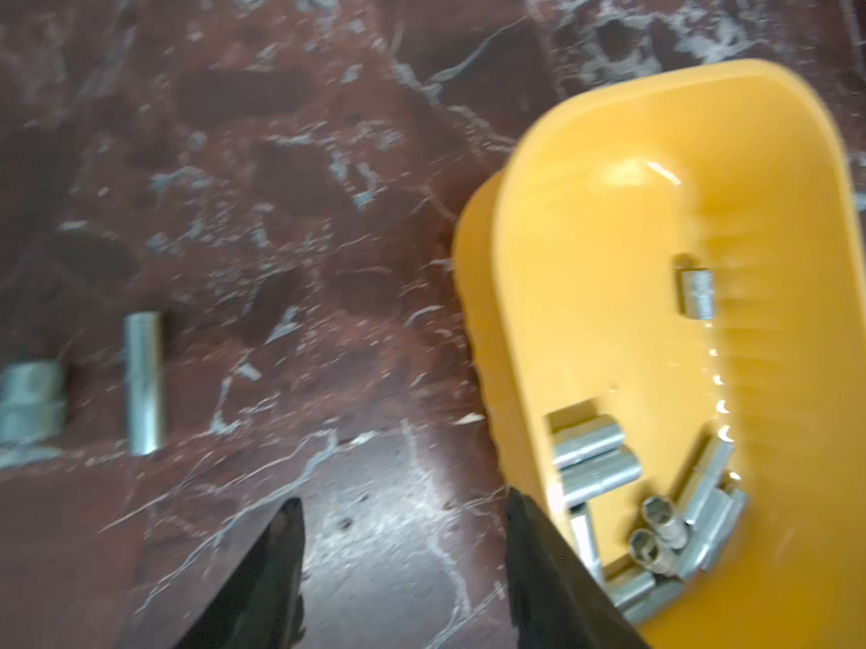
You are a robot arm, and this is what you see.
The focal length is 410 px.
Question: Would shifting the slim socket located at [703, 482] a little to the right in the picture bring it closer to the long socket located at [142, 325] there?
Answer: no

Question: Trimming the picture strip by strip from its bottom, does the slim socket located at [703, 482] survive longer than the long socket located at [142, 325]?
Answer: no

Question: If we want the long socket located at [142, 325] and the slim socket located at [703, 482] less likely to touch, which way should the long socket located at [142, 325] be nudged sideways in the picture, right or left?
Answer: left

